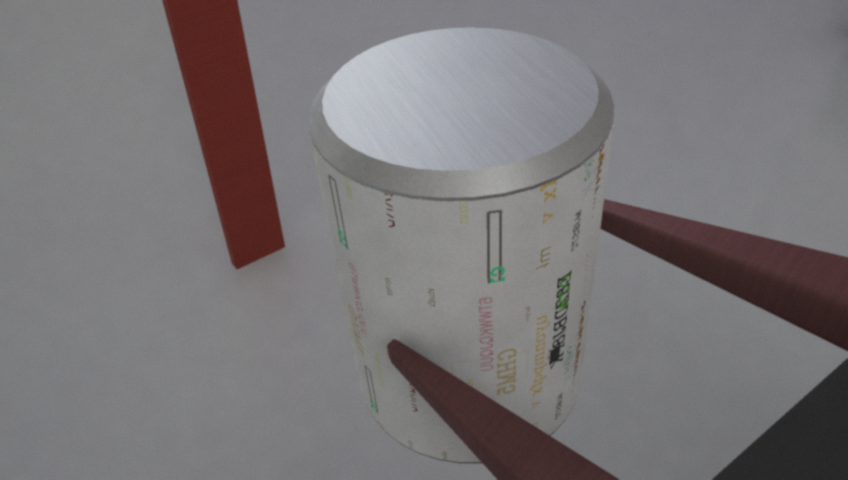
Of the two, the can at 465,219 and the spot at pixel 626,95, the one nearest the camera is the can at 465,219.
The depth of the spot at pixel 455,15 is 3335 millimeters.
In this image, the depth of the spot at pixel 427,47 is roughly 192 millimeters.
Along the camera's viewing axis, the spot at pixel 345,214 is 169 millimeters out.
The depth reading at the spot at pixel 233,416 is 1686 millimeters.
